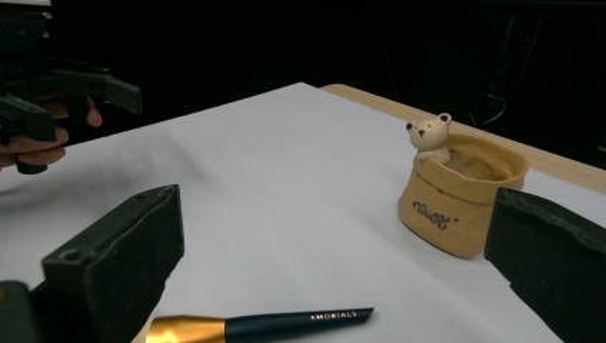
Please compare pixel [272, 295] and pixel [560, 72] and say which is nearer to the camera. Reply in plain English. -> Of the two, pixel [272, 295] and pixel [560, 72], the one nearest the camera is pixel [272, 295].
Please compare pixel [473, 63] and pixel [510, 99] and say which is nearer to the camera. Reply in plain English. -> Of the two, pixel [473, 63] and pixel [510, 99], the one nearest the camera is pixel [473, 63].
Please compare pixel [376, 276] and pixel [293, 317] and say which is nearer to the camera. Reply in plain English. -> Of the two, pixel [376, 276] and pixel [293, 317], the one nearest the camera is pixel [293, 317].
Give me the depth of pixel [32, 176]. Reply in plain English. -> As far as I can tell, pixel [32, 176] is 39.9 cm from the camera.
